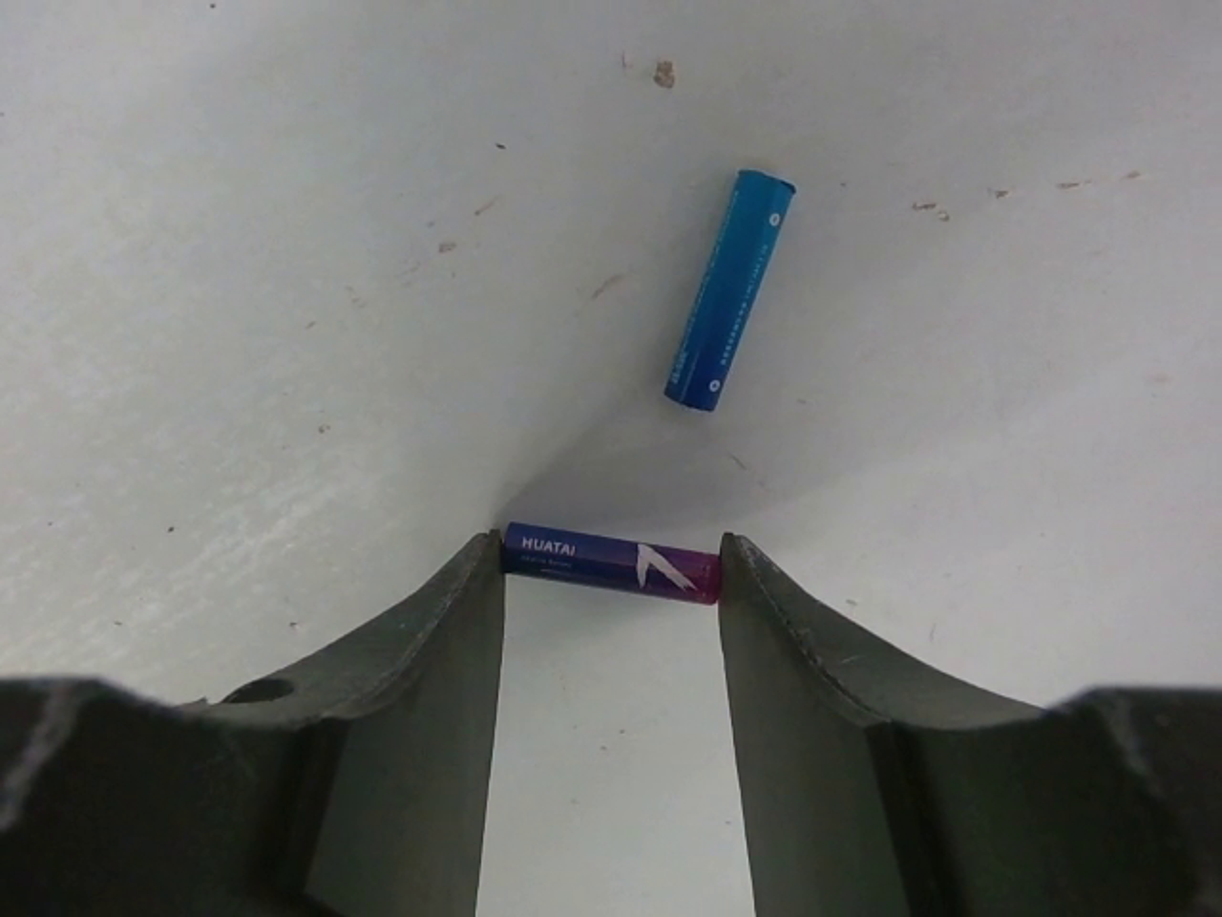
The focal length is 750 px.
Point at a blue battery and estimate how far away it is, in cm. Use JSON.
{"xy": [760, 199], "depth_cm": 12.9}
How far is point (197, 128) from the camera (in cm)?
11.8
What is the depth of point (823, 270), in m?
0.14
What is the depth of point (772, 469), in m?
0.16
